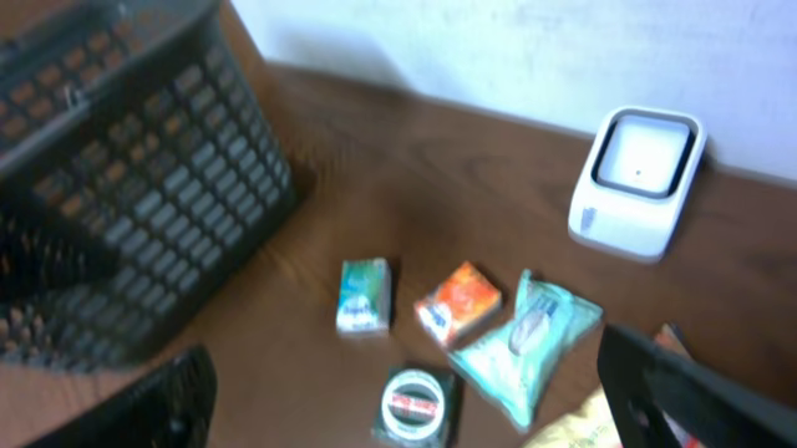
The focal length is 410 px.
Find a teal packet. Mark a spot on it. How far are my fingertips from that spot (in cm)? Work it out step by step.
Where the fingertips would meet: at (393, 370), depth: about 9.5 cm
Teal packet: at (507, 361), depth: about 33.8 cm
Ahead = object depth - fingertip depth = 33.8 - 9.5 = 24.3 cm
Right of the fingertips: about 9.5 cm
Down from the fingertips: about 8.2 cm
Straight-line distance = sqrt(ahead^2 + right^2 + down^2) = sqrt(24.3^2 + 9.5^2 + 8.2^2) = 27.3 cm
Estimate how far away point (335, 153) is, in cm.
62.2
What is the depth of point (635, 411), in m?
0.08
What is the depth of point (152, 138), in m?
0.37
